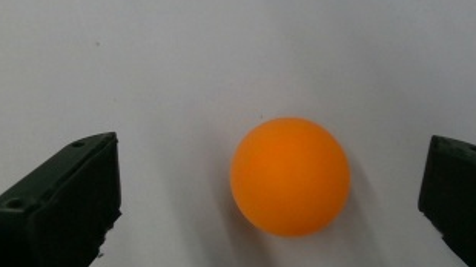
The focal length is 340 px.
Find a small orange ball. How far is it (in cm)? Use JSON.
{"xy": [290, 177], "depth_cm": 10.2}
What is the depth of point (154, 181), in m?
0.137
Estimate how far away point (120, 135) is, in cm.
14.4
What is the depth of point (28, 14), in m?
0.165
